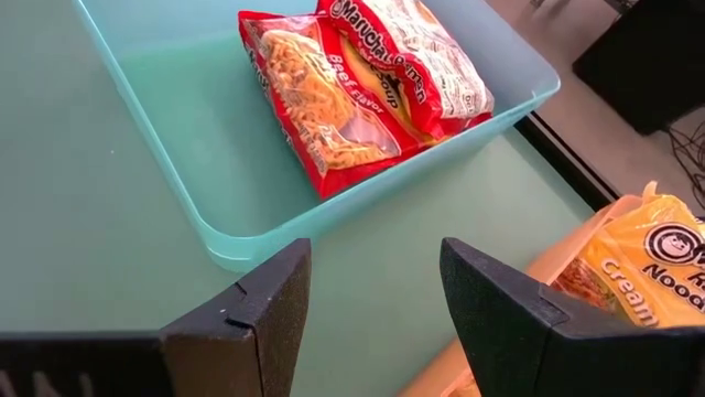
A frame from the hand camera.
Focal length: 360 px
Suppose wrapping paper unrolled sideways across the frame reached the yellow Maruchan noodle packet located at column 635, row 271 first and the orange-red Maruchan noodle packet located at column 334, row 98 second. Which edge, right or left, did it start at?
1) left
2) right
2

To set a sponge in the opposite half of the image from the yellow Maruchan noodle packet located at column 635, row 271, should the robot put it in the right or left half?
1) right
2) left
2

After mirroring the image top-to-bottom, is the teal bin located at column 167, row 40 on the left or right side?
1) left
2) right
1

